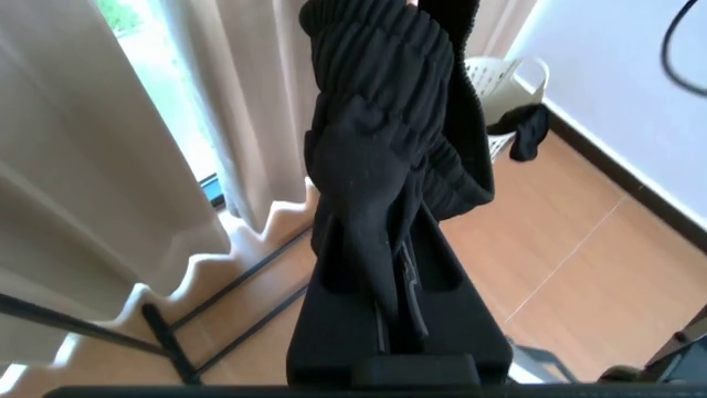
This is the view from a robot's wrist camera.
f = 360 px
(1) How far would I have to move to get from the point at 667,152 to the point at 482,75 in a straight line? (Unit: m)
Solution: roughly 0.730 m
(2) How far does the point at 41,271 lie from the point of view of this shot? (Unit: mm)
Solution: roughly 814 mm
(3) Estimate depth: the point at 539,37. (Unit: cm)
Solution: roughly 149.6 cm
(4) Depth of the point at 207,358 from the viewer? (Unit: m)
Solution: roughly 1.118 m
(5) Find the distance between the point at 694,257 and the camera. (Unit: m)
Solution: roughly 1.389 m
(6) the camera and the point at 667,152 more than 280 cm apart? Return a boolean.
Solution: false
